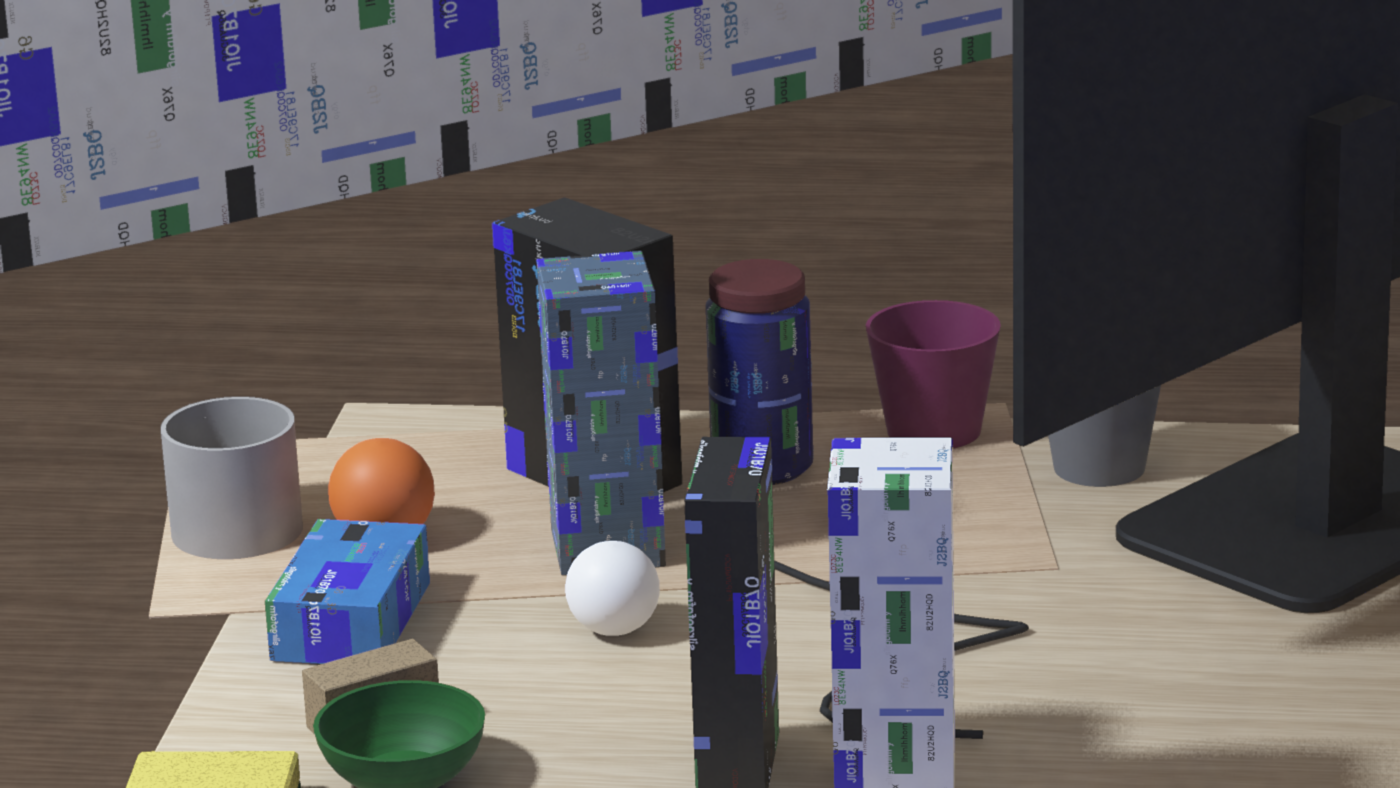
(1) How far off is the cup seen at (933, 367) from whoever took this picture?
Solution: It's roughly 2.52 m from the lens.
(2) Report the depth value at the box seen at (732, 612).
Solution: About 2.08 m from the camera.
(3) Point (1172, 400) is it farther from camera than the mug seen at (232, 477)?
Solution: Yes
